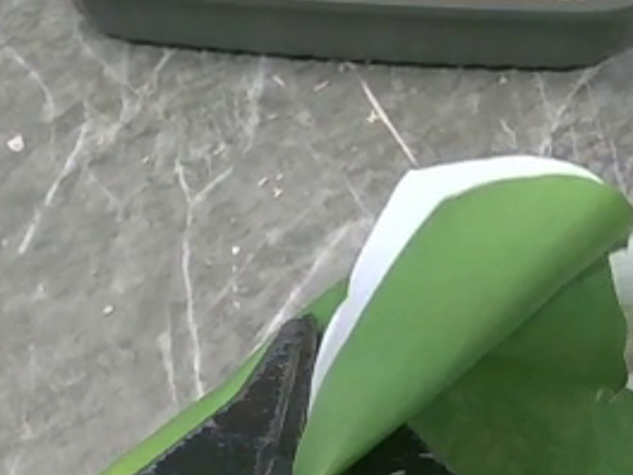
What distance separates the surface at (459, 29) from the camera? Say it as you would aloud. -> nineteen inches
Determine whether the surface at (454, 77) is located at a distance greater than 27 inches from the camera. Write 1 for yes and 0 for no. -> 0
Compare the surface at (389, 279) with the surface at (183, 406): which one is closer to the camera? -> the surface at (389, 279)
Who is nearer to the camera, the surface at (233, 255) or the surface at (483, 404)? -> the surface at (483, 404)
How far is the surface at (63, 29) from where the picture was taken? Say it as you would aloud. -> twenty-one inches
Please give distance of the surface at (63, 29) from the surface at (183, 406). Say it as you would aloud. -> ten inches
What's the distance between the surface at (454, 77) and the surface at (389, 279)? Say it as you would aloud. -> seventeen inches
